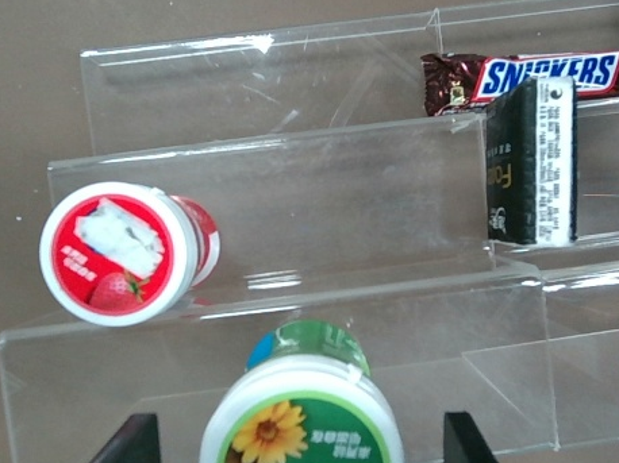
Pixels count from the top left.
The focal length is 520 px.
Seen from the camera, the spot at pixel [19, 339] lies at a depth of 21.5 centimetres.
Measured in 3D, the distance from the spot at pixel [19, 339] to the spot at pixel [353, 154] is 17.7 centimetres.
The Euclidean distance from the spot at pixel [19, 138] to the spot at pixel [26, 2] measures 9.3 centimetres.
The z-distance from the camera to the spot at pixel [26, 2] is 36.6 centimetres.
From the lens, the spot at pixel [353, 154] is about 28.0 centimetres away.
From the viewpoint, the spot at pixel [19, 138] is farther than the spot at pixel [364, 342] by approximately 14.6 centimetres.
The spot at pixel [491, 107] and the spot at pixel [364, 342] sit about 13.7 centimetres from each other.
